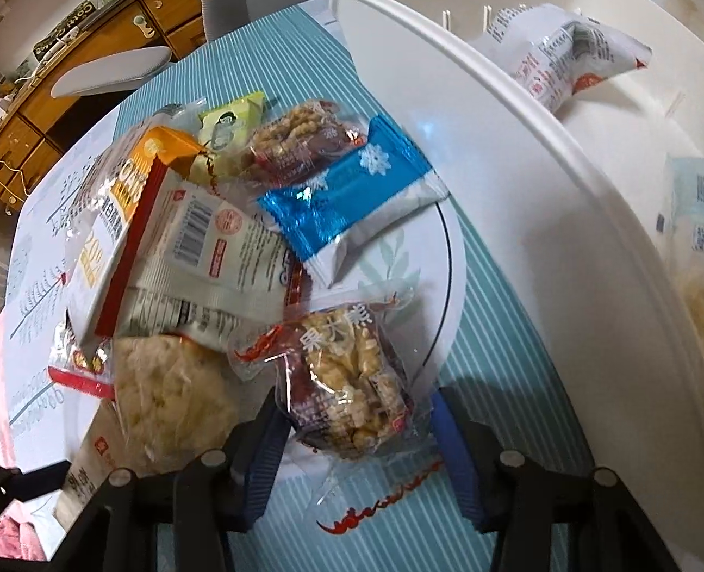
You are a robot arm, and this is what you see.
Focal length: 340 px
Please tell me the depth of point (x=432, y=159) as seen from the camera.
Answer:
15.2 centimeters
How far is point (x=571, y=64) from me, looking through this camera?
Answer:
12.5 centimeters
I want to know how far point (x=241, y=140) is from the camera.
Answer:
17.7 centimeters
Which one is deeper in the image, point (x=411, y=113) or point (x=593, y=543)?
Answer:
point (x=411, y=113)
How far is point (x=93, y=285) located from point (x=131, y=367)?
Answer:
4.3 centimeters
